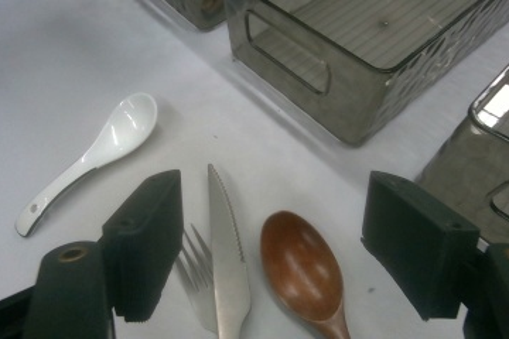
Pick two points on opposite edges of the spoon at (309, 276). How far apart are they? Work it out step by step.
Real size: about 3.9 cm
Endpoints: (276, 293), (337, 263)
Apparent size = sqrt((337 - 276)^2 + (293 - 263)^2) = 68 px
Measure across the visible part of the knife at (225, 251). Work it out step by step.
Real size: about 1.8 cm
Endpoints: (213, 252), (241, 250)
Apparent size = sqrt((241 - 213)^2 + (252 - 250)^2) = 28 px
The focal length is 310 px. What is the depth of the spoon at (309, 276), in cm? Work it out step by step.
Distance from the camera = focal length * real size / apparent size = 310 * 3.9 / 68 = 17.8 cm
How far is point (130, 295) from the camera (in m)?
0.069
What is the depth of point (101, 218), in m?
0.218
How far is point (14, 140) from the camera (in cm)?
26.1
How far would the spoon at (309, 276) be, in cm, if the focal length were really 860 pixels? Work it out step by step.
Distance from the camera = focal length * real size / apparent size = 860 * 3.9 / 68 = 49.3 cm
